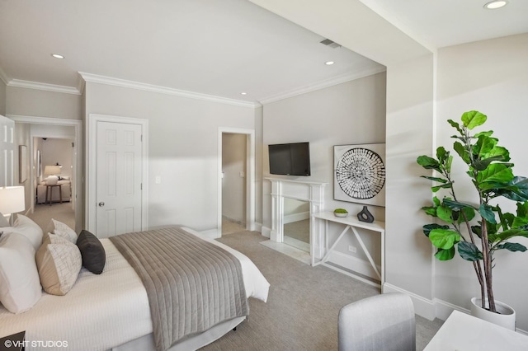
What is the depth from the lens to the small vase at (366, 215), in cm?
324.6
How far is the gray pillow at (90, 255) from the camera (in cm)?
205.3
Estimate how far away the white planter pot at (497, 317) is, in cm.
199.1
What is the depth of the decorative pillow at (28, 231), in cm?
210.5
